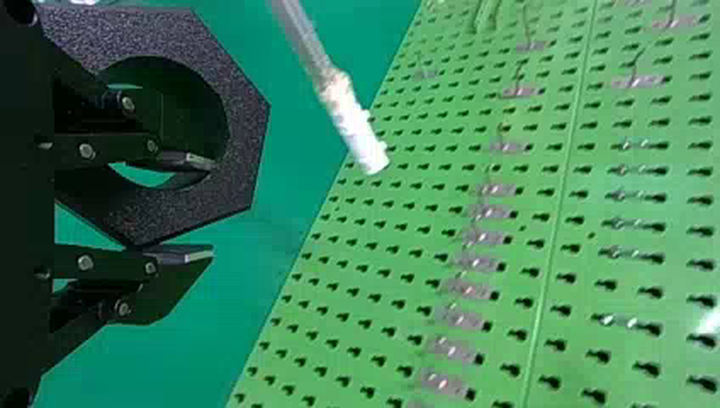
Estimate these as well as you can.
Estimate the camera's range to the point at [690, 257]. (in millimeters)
about 482 mm
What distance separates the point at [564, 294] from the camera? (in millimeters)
about 528 mm
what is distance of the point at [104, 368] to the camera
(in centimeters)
about 53.4 cm
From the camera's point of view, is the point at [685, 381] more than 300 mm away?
yes
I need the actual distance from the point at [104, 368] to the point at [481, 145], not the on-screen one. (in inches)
about 29.7 in
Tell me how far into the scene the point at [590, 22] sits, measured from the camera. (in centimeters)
about 79.2 cm
